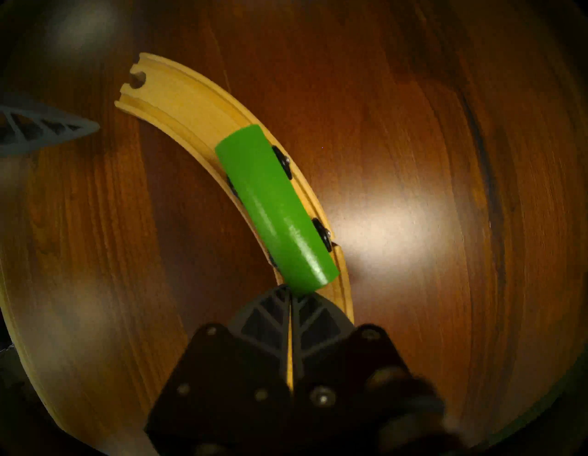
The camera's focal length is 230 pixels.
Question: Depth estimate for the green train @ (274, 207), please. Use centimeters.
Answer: 9.1 cm.

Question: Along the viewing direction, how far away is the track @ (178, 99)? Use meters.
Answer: 0.119 m.

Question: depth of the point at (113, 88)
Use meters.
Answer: 0.130 m.

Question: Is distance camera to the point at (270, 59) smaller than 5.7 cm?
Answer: No.

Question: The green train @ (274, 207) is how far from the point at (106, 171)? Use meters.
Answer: 0.127 m.

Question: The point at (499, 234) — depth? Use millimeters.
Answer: 132 mm.

